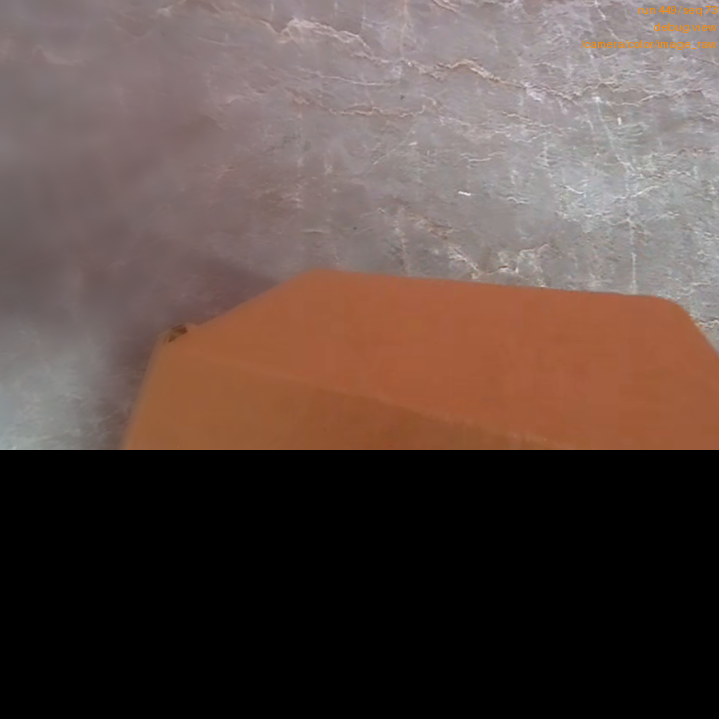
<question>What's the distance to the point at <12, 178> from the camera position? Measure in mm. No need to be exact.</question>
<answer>Roughly 181 mm</answer>
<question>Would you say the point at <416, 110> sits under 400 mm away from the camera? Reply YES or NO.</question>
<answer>YES</answer>
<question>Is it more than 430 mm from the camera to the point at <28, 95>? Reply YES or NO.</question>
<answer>NO</answer>
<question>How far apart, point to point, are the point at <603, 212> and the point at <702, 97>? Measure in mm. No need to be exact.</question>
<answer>Roughly 115 mm</answer>
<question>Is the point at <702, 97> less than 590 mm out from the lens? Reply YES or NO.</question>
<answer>YES</answer>
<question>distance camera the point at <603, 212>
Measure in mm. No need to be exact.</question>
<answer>Roughly 306 mm</answer>
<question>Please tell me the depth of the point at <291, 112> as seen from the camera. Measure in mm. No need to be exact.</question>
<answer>Roughly 233 mm</answer>
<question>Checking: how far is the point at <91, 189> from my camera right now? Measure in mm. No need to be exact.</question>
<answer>Roughly 192 mm</answer>
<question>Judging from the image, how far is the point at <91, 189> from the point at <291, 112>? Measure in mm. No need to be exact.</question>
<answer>Roughly 82 mm</answer>
